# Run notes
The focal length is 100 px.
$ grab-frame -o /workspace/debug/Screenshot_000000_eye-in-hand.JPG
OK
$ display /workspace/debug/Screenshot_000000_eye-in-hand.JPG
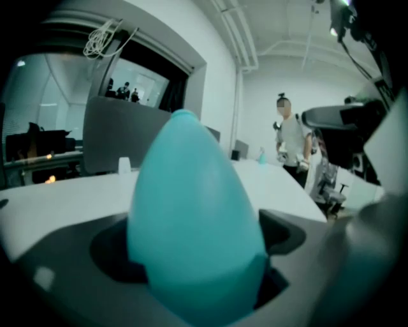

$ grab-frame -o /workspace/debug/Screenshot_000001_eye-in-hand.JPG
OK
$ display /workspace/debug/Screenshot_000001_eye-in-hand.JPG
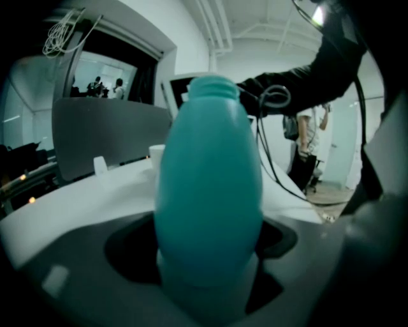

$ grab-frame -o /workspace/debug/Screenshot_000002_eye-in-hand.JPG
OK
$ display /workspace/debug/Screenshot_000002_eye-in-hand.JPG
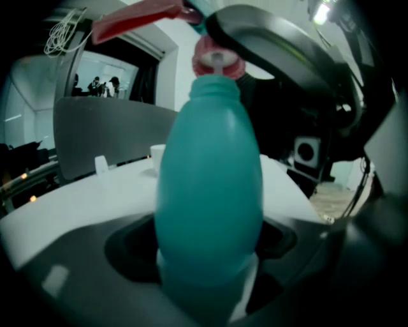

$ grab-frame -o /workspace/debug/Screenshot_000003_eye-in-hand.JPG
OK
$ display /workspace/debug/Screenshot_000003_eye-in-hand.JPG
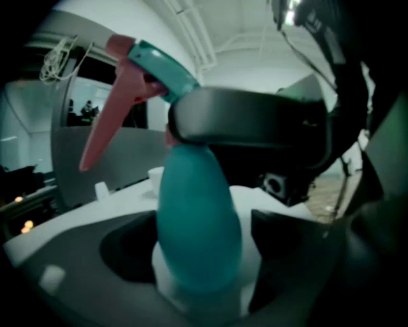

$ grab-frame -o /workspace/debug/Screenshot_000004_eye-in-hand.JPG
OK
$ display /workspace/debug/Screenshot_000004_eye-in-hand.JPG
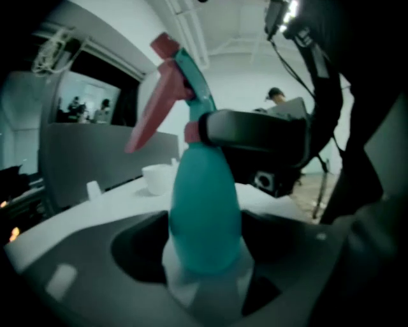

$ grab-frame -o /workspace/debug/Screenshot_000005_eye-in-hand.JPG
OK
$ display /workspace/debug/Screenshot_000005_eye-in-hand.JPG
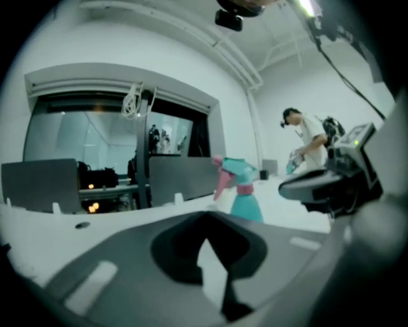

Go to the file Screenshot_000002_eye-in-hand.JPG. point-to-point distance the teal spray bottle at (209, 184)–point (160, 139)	48.6 cm
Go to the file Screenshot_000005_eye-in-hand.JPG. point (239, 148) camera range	123.2 cm
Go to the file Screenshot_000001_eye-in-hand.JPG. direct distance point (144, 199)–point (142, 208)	2.3 cm
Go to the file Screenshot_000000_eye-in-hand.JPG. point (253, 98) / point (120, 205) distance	247.2 cm
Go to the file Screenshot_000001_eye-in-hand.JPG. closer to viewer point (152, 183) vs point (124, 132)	point (152, 183)
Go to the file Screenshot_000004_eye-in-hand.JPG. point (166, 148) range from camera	64.0 cm
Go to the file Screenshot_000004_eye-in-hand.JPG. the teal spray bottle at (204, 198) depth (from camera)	6.5 cm
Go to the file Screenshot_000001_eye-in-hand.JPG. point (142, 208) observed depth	13.1 cm
